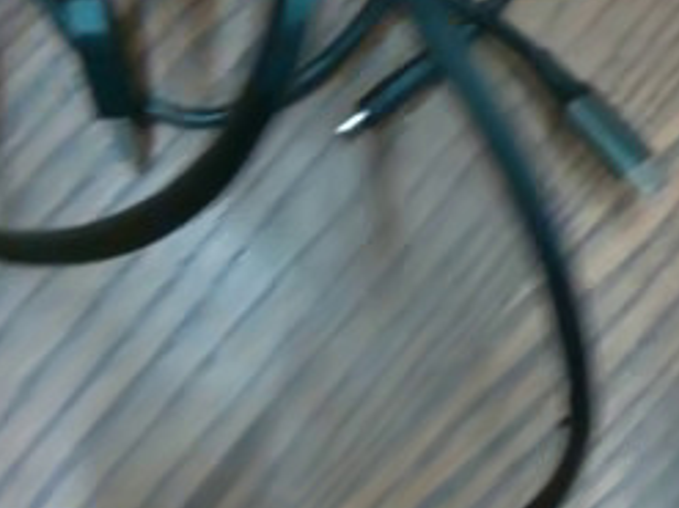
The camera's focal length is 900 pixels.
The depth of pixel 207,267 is 220 mm.
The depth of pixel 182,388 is 217 mm.
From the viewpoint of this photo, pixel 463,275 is 218 mm away.
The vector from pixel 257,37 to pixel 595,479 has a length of 136 mm.
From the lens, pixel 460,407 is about 214 mm away.
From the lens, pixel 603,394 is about 213 mm away.
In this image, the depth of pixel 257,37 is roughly 227 mm.
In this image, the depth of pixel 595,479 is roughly 211 mm.
